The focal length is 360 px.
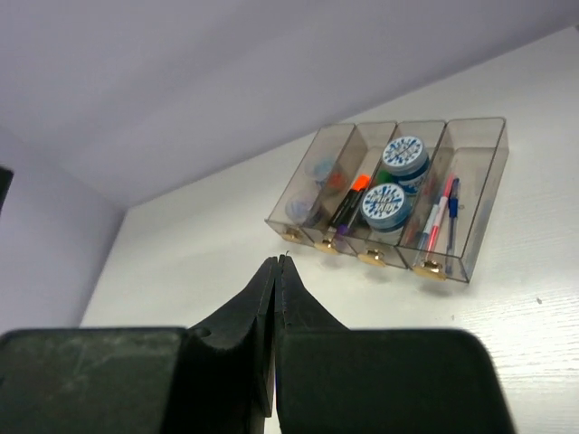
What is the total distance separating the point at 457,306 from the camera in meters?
0.43

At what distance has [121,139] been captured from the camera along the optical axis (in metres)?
0.86

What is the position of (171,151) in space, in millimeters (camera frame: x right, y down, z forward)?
(-297, -169, 884)

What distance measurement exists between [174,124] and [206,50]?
0.678 ft

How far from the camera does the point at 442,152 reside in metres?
0.52

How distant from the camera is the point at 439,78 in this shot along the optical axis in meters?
0.69

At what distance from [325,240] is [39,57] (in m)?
0.67

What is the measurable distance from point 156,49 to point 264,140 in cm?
29.0

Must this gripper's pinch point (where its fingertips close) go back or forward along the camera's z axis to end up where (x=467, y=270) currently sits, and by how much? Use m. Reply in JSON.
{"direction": "forward", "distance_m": 0.277}

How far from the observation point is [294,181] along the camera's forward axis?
0.64m

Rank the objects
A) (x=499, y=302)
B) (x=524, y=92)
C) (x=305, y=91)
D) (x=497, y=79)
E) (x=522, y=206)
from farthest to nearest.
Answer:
1. (x=305, y=91)
2. (x=497, y=79)
3. (x=524, y=92)
4. (x=522, y=206)
5. (x=499, y=302)

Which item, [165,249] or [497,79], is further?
[165,249]

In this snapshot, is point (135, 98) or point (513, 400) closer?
point (513, 400)

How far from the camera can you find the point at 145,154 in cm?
89.4

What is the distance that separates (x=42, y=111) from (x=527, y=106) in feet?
3.19

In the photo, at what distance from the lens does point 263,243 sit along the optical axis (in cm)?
67.6

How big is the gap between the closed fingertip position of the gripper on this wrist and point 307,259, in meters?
0.45

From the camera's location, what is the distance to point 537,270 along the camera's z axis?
1.335 ft

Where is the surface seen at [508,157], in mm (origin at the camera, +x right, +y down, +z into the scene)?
(313, -89, 509)

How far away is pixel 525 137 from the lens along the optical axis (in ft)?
1.69

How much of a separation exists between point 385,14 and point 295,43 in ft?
0.54

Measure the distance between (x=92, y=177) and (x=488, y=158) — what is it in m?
0.95

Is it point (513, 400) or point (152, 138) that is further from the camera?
point (152, 138)

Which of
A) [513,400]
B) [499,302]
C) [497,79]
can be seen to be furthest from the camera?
[497,79]

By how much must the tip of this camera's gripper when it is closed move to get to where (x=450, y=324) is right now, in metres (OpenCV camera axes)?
(0.195, 0.106, 0.275)

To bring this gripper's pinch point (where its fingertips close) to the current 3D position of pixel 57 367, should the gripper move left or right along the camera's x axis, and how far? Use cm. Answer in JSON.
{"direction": "left", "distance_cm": 1.6}

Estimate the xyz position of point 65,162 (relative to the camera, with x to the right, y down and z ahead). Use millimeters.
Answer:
(-593, -151, 930)
